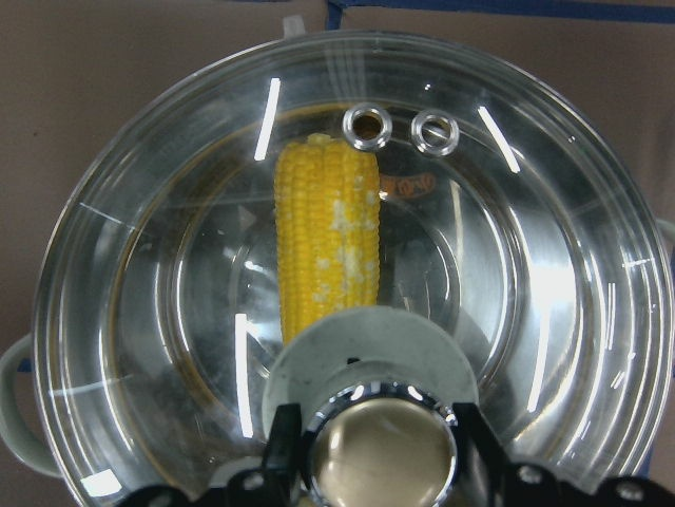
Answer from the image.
### For the point at 439,436 and the point at 490,361, whose distance to the camera is larger?
[A] the point at 439,436
[B] the point at 490,361
[B] the point at 490,361

### For the point at 46,146 and the point at 538,484, whose distance to the camera is larger?
[A] the point at 46,146
[B] the point at 538,484
[A] the point at 46,146

### For the point at 118,70 and the point at 192,173, whose distance to the camera is larger?
[A] the point at 118,70
[B] the point at 192,173
[A] the point at 118,70

